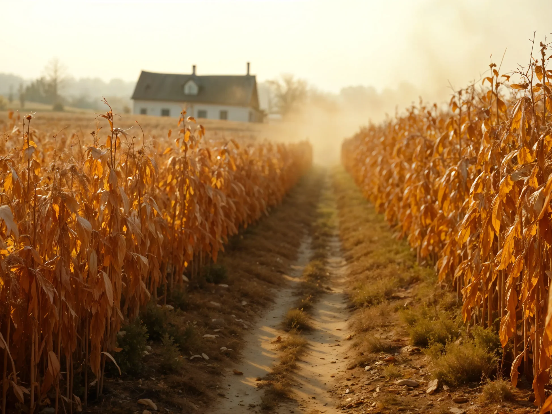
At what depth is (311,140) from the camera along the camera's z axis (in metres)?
67.2

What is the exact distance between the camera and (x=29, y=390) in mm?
3550

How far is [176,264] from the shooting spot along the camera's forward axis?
21.6 feet

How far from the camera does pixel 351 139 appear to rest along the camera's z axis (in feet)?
93.4

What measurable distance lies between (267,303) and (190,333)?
2.02 meters

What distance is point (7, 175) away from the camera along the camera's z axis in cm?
375

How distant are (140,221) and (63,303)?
47.7 inches

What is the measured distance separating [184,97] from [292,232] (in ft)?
139

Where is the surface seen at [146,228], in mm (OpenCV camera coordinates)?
(-1153, 188, 4680)

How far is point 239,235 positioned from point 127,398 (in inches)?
250

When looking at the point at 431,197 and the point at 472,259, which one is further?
the point at 431,197

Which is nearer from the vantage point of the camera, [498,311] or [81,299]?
[81,299]

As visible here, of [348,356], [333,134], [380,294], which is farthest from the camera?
[333,134]

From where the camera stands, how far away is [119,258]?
3.74m

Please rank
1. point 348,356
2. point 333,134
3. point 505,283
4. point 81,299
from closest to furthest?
point 81,299
point 505,283
point 348,356
point 333,134

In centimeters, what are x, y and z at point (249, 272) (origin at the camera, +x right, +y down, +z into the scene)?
(-43, 105, 838)

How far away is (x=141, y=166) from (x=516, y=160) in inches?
129

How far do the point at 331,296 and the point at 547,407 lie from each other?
5534 millimetres

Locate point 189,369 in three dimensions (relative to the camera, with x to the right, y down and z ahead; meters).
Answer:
(-0.81, 1.51, 4.87)

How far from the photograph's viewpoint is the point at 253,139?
24.8 m

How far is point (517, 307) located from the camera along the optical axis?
14.1ft

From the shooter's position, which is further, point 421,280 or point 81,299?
point 421,280

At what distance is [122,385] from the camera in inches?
169
